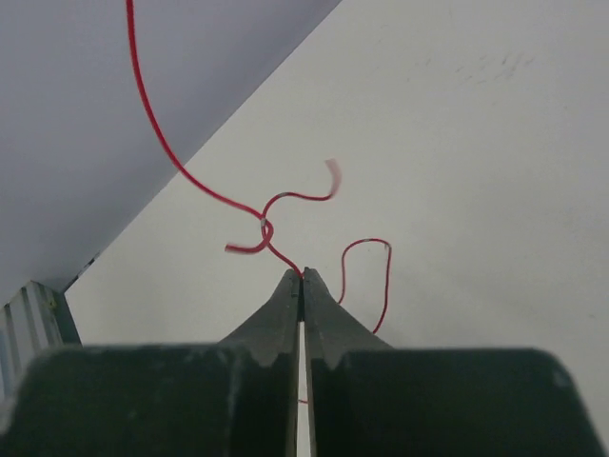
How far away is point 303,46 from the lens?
0.49 metres

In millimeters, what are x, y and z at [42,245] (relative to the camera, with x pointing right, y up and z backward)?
(-343, -15, -479)

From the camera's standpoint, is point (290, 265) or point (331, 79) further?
point (331, 79)

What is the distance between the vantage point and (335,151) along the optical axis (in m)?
0.36

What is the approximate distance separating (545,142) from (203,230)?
31.8 centimetres

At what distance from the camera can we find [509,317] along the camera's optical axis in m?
0.23

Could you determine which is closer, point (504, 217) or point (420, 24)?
point (504, 217)

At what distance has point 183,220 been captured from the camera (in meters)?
0.42

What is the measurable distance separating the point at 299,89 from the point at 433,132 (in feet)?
0.61

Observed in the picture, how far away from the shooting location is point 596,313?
0.21m

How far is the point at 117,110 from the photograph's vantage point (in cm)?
45.7

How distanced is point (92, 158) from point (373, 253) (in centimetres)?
38.2

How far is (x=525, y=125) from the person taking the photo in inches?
11.39

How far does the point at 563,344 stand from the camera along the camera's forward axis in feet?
0.69

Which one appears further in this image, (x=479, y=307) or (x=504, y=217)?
(x=504, y=217)

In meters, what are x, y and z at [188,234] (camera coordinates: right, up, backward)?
(-0.126, -0.001, -0.400)

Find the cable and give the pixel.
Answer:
[190, 179]

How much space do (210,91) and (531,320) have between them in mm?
473
